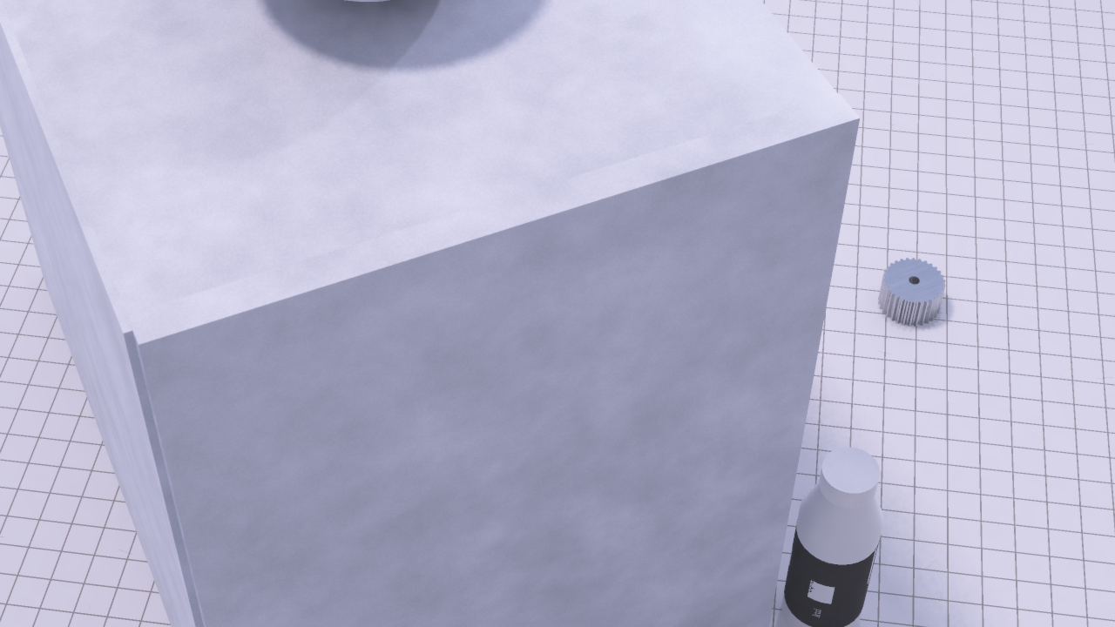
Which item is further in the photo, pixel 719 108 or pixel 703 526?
pixel 703 526

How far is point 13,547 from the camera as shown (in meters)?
1.087

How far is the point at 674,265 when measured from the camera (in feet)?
2.552

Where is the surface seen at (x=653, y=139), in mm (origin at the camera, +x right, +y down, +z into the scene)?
(39, -70, 752)

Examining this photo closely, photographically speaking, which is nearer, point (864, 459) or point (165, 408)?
point (165, 408)

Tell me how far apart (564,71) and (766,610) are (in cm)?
38.4

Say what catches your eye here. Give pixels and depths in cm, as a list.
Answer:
- gear [911, 292]: 119.8 cm

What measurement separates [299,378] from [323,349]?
1.6 centimetres

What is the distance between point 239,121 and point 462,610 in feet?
0.902

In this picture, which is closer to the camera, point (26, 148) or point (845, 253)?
point (26, 148)

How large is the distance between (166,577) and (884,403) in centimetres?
46.9

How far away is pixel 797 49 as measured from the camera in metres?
0.790

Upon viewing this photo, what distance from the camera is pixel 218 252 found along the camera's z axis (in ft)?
2.322

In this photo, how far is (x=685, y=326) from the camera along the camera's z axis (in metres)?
0.811

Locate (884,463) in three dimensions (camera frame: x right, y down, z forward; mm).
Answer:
(199, 91, 1135)

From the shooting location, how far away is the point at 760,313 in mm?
829

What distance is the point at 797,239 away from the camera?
31.57 inches

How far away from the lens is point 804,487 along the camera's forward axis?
3.682 feet
